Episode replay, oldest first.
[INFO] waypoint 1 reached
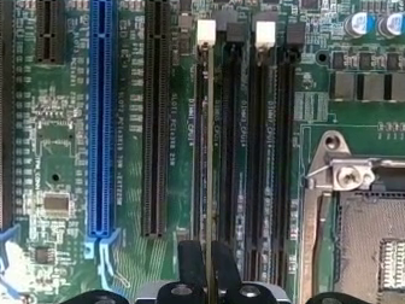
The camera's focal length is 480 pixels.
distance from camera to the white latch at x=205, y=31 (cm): 16
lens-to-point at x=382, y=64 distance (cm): 18
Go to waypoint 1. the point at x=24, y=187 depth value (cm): 19
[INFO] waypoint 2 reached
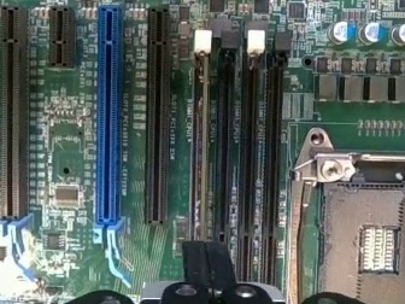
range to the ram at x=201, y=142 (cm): 20
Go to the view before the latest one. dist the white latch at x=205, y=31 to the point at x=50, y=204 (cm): 9
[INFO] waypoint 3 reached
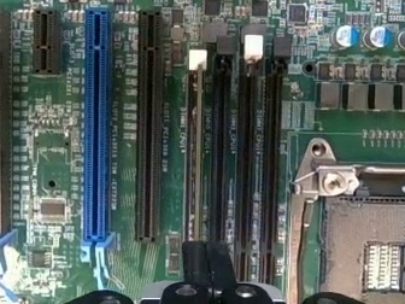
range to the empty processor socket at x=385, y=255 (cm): 20
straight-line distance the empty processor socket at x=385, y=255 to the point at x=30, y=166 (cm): 15
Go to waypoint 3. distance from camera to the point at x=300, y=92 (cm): 19
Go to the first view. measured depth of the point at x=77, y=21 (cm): 18
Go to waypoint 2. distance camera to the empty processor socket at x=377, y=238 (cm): 21
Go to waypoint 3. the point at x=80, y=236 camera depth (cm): 20
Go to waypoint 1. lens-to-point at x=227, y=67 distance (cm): 18
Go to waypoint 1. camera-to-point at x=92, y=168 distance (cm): 18
